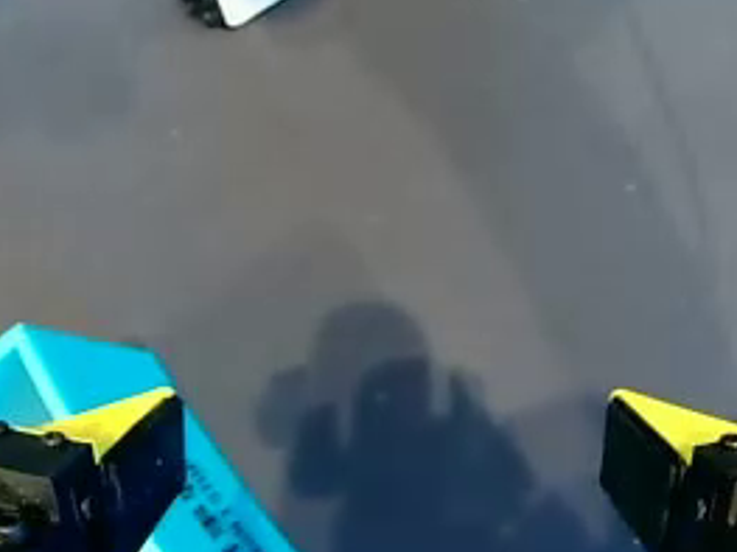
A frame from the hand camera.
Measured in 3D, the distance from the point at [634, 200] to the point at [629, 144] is 4.1 cm.
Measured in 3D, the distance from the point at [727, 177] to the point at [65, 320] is 47.7 cm.
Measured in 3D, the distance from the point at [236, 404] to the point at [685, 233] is 31.4 cm.
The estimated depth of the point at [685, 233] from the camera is 36.3 cm.
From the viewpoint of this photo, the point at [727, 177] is 36.8 cm away.
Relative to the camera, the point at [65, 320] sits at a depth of 37.3 cm.
